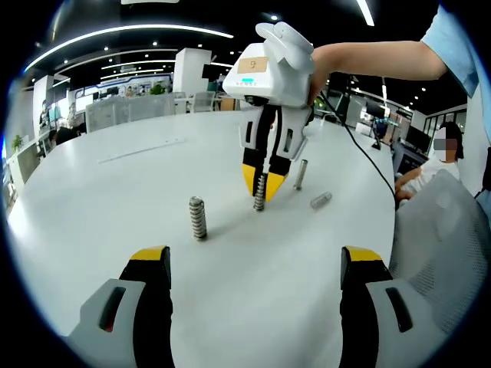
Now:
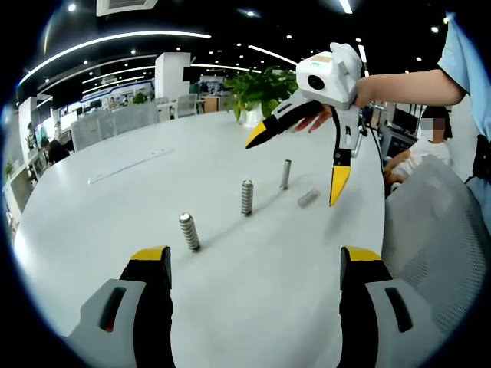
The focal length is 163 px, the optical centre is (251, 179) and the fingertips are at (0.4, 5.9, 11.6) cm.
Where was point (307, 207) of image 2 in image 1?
[319, 209]
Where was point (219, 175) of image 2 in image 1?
[232, 169]
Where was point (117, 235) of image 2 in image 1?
[121, 218]
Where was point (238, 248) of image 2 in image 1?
[247, 241]
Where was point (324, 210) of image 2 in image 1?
[335, 214]
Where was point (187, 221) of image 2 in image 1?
[198, 204]
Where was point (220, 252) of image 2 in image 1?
[227, 243]
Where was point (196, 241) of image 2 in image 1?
[204, 229]
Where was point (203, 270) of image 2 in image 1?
[207, 260]
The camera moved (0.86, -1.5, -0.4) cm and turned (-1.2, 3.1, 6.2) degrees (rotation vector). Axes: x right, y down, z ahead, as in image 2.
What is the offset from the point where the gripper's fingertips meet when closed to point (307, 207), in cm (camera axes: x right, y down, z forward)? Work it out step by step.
Match in image 1: (319, 209)
Lens distortion: small
Without the rotation = (319, 209) rotated by (1.2, -3.1, -6.2) degrees = (311, 198)
Parallax in y = 198 - 207 = -9 px, too small to triangulate
Depth ≈ 27.0 cm
Right of the camera ≈ 9.8 cm
Down from the camera ≈ 4.8 cm
Offset = (right, down, depth) - fingertips = (9.8, 4.8, 27.0) - (0.4, 5.9, 11.6) = (9.4, -1.1, 15.4) cm
Between the fingers? no
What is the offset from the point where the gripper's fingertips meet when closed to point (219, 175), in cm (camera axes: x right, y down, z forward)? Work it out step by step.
Match in image 1: (232, 169)
Lens distortion: small
Without the rotation = (232, 169) rotated by (1.2, -3.1, -6.2) degrees = (222, 168)
Parallax in y = 168 - 175 = -7 px, too small to triangulate
Depth ≈ 35.0 cm
Right of the camera ≈ -7.1 cm
Down from the camera ≈ -0.8 cm
Offset = (right, down, depth) - fingertips = (-7.1, -0.8, 35.0) - (0.4, 5.9, 11.6) = (-7.5, -6.7, 23.4) cm
Between the fingers? no
